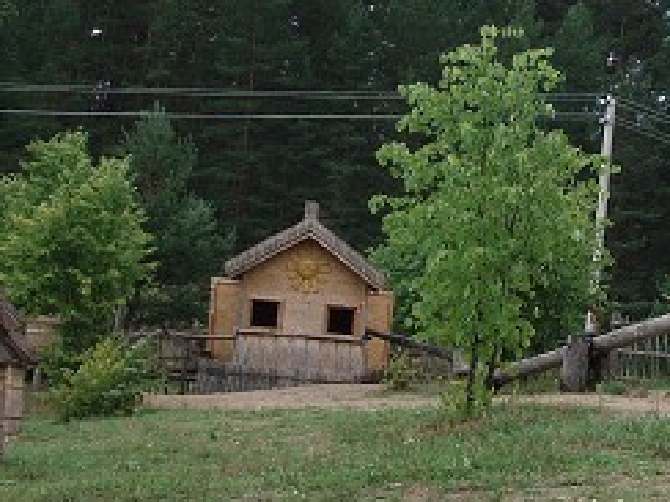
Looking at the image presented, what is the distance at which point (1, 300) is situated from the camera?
39.8 ft

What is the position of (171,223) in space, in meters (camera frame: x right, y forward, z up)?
(-4.61, 41.31, 0.78)

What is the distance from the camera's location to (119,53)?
55.3m

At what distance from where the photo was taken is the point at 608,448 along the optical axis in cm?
1463

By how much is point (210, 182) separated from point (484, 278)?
3340 centimetres

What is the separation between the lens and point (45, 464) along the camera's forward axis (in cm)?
1720

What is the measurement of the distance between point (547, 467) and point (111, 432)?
889cm

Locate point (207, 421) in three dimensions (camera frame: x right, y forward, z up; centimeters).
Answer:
(-189, 2160, -256)

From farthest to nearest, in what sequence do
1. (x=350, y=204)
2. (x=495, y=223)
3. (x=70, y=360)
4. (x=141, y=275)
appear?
(x=350, y=204)
(x=141, y=275)
(x=70, y=360)
(x=495, y=223)

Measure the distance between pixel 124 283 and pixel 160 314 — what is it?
779 centimetres

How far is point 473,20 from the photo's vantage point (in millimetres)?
52404

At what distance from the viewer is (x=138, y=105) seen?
5296 centimetres

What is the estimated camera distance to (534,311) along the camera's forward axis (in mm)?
19550

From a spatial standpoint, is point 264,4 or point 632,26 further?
point 632,26

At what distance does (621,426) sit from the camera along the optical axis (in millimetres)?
15995

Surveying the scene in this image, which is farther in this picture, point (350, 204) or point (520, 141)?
point (350, 204)

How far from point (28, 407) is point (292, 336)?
728cm

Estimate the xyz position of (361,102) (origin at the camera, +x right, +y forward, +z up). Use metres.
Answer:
(0.96, 50.92, 5.31)

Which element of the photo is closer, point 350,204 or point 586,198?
point 586,198

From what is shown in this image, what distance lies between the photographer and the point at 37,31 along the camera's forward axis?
166 feet

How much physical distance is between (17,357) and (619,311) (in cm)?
3122

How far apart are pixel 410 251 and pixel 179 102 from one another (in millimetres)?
35017

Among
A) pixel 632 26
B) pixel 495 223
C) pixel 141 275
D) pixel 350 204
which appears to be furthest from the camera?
pixel 632 26
